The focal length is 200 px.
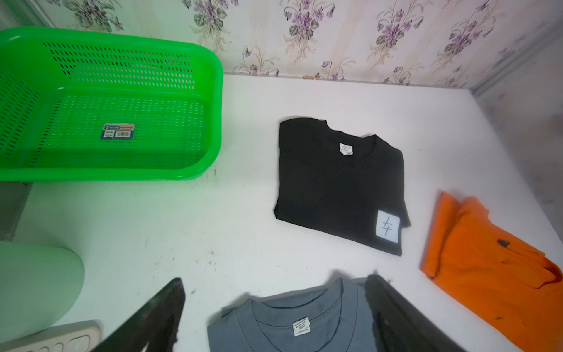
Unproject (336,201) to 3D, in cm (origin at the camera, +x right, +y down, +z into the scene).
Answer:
(11.8, 5.3, 40.2)

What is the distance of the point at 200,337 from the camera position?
29.1 centimetres

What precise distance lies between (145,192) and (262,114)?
11.00 inches

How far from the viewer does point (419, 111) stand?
22.32 inches

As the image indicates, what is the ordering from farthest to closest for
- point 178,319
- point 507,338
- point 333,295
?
point 507,338
point 333,295
point 178,319

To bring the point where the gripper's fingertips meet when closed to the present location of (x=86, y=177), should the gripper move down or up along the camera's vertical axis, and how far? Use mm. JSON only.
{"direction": "up", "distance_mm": 46}

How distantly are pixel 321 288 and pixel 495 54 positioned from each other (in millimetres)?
813

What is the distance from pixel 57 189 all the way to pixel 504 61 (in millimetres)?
1160

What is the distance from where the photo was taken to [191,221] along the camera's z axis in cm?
35.0

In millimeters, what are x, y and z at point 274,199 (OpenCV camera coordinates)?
(-9, 47, 392)

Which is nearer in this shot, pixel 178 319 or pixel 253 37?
pixel 178 319

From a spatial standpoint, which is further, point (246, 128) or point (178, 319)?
point (246, 128)

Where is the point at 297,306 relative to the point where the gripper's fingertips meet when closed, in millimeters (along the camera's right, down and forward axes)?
(30, 150, 222)

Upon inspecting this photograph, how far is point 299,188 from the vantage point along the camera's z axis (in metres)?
0.40

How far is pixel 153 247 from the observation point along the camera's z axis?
1.065 feet

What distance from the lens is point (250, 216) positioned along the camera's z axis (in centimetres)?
37.1

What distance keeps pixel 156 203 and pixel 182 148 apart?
0.355 ft

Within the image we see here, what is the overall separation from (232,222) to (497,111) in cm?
90.8

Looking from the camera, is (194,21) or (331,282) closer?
(331,282)

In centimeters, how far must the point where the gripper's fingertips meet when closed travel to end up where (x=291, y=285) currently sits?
27.6

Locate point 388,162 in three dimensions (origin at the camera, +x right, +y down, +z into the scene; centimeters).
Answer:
(25.4, -2.3, 45.4)

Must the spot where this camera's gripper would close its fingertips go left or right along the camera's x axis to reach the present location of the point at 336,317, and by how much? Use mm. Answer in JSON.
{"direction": "right", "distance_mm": 94}

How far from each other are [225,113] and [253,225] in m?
0.24

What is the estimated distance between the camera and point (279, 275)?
34.1 cm

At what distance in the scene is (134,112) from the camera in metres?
0.41

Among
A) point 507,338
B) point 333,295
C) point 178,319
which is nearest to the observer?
point 178,319

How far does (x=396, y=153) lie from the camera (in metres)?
0.47
